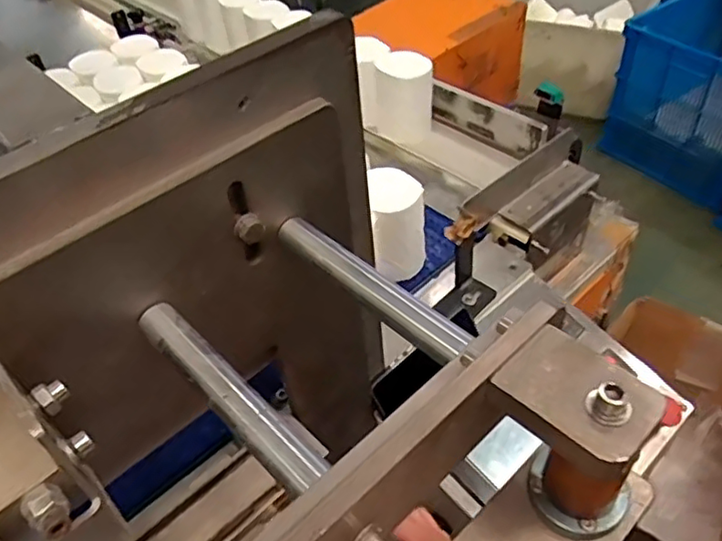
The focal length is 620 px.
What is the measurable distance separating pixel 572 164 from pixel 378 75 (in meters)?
0.337

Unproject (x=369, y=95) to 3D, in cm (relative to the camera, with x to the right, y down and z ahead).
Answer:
(1.5, -29.4, 103.5)

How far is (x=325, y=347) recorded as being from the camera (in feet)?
1.797

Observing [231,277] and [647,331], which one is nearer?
[231,277]

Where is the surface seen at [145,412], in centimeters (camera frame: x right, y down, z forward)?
(-14.8, 9.8, 42.5)

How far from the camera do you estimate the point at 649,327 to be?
4.548ft

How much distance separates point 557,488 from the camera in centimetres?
36.4

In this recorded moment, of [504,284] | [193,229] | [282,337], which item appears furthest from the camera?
[504,284]

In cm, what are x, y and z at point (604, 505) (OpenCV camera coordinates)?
(13.8, 13.3, 34.9)

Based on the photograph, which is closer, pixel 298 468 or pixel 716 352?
pixel 298 468

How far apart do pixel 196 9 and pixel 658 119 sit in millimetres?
1701

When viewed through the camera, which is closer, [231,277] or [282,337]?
[231,277]

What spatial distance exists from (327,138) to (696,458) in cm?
127.7

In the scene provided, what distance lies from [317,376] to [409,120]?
2.002ft

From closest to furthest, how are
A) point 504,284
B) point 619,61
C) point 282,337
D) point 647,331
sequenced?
point 282,337
point 504,284
point 647,331
point 619,61

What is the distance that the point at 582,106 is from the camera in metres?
2.535

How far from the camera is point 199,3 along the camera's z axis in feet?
4.287

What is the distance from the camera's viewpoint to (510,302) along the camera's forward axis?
32.85 inches

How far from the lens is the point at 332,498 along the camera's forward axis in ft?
0.869

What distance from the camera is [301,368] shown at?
0.537 metres

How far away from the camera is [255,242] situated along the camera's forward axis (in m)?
0.420

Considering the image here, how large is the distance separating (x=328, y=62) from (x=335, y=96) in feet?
0.084

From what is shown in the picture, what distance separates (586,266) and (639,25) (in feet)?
5.123
